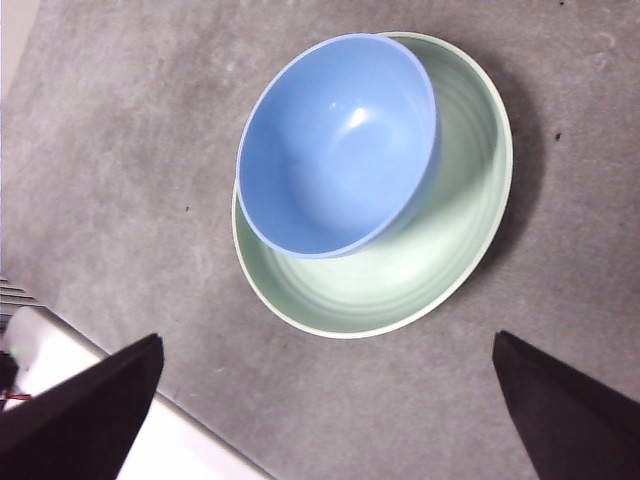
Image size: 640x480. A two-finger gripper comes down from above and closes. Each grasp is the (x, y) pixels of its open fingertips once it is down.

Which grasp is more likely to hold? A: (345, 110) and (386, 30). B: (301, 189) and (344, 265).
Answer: A

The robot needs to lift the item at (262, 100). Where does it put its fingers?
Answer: [[284, 265], [341, 180]]

